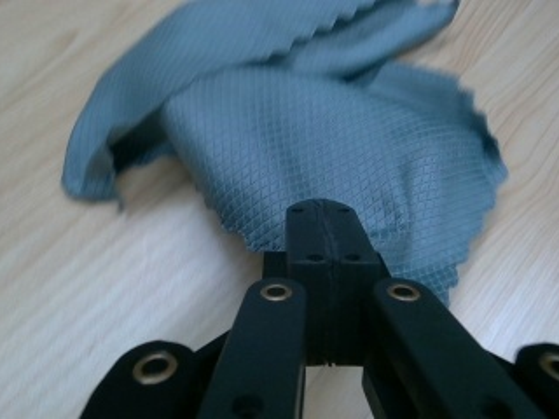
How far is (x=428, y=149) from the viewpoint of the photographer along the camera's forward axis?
6.20 inches

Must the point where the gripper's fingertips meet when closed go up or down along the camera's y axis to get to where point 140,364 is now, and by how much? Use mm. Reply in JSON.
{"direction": "down", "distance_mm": 16}

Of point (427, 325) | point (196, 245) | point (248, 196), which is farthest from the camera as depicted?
point (196, 245)

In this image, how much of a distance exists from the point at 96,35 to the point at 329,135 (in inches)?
5.99

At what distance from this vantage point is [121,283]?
0.475 feet

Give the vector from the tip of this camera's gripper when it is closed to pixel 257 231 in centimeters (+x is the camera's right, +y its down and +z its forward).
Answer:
(-1.7, 0.0, 1.6)

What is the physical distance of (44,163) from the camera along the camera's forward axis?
0.170 metres

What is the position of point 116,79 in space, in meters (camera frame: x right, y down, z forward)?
(-0.073, -0.058, 0.168)

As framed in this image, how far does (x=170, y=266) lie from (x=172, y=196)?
32 millimetres

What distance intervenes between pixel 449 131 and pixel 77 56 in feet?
0.635

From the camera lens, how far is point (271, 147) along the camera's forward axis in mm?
143

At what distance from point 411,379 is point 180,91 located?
5.34 inches

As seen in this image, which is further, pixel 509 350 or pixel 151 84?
pixel 151 84

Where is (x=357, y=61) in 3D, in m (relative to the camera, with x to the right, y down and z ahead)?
(0.039, -0.075, 0.192)

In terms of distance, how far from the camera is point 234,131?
0.145 metres

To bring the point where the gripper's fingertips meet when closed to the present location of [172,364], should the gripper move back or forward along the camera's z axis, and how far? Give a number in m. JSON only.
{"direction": "back", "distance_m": 0.055}

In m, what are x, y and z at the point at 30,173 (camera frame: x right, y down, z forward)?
(-0.111, -0.016, 0.167)

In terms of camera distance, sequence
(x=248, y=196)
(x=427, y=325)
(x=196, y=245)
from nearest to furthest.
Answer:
1. (x=427, y=325)
2. (x=248, y=196)
3. (x=196, y=245)

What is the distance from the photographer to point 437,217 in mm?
141

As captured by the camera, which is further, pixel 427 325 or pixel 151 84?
pixel 151 84

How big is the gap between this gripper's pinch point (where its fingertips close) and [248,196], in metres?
0.029

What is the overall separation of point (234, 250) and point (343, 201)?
0.047m

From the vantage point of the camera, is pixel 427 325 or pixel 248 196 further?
pixel 248 196

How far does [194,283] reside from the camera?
14.5 centimetres

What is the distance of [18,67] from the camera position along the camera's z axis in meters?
0.198

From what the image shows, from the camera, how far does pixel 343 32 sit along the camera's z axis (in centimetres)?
19.9

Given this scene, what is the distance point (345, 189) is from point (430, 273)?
0.041 m
